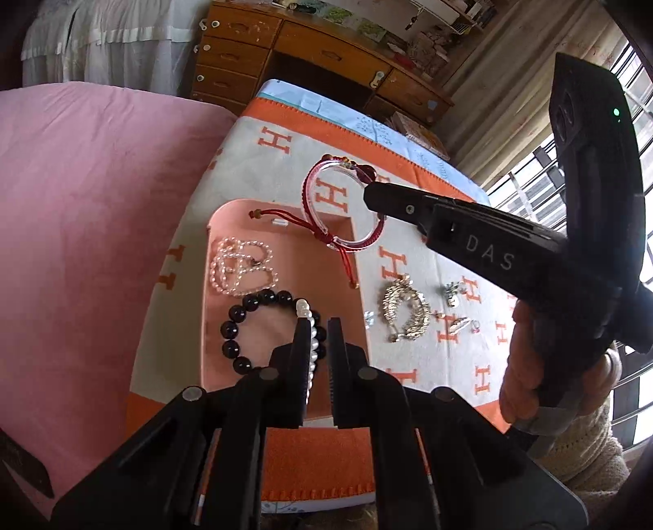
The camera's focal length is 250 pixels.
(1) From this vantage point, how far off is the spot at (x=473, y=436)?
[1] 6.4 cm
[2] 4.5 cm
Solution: 2
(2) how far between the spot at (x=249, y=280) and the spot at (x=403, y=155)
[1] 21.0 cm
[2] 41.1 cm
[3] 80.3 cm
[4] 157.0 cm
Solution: 2
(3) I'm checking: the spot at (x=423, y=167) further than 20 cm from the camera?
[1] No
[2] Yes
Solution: 2
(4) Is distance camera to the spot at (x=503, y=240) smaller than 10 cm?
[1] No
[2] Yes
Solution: 2
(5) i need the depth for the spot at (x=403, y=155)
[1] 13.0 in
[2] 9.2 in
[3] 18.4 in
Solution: 3
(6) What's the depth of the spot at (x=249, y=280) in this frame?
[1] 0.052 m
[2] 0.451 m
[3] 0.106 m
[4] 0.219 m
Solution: 4
